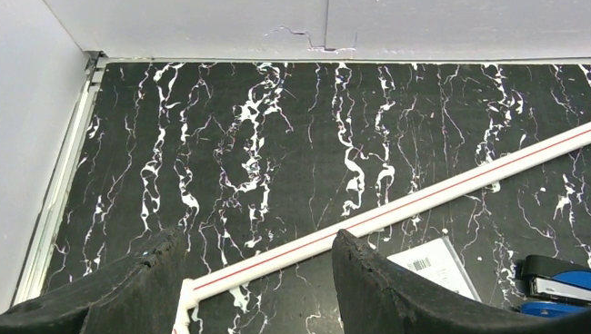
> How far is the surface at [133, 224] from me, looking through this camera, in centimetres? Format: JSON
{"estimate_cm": 49.9}
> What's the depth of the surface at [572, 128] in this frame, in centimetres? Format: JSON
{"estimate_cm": 54.3}
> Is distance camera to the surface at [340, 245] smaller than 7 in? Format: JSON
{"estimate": true}
